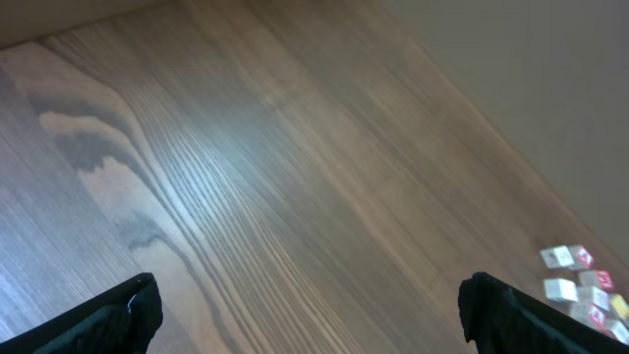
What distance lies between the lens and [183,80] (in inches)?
19.42

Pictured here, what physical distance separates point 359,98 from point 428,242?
0.28 meters

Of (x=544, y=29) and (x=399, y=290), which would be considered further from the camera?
(x=544, y=29)

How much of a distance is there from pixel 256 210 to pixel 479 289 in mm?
380

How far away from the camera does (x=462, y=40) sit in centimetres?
61.0

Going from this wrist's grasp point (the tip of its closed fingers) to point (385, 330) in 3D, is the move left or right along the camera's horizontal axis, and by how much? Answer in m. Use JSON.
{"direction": "right", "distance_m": 0.096}

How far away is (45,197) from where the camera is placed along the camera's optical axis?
38.1 cm

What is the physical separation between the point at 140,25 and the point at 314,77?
294mm

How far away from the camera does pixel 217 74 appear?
1.691 feet

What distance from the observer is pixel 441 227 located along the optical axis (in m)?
0.52

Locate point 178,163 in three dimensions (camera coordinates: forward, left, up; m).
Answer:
(0.441, 0.191, 0.019)

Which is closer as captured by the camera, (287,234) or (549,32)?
(287,234)

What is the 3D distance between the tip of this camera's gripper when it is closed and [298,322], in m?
0.35

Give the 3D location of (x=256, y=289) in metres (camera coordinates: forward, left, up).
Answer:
(0.407, 0.077, -0.143)

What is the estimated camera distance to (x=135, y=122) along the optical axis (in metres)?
0.45

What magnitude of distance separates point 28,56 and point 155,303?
53.4cm

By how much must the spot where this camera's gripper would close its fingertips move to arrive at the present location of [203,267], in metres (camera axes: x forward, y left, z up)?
(0.305, 0.140, -0.080)

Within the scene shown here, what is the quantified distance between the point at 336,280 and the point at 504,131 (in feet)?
1.56

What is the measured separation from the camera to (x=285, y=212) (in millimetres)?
458

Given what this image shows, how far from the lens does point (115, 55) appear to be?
0.48m

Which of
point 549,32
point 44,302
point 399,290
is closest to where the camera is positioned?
point 44,302

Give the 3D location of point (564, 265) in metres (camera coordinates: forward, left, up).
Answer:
(0.533, -0.420, -0.147)

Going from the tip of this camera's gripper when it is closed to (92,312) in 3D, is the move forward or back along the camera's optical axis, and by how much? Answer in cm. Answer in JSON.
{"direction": "back", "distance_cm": 2.6}

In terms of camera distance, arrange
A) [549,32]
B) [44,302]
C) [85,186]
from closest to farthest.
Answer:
[44,302]
[85,186]
[549,32]

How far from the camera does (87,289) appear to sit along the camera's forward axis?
1.174 feet

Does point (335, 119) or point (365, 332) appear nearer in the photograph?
point (365, 332)

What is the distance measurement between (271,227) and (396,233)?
19.5 cm
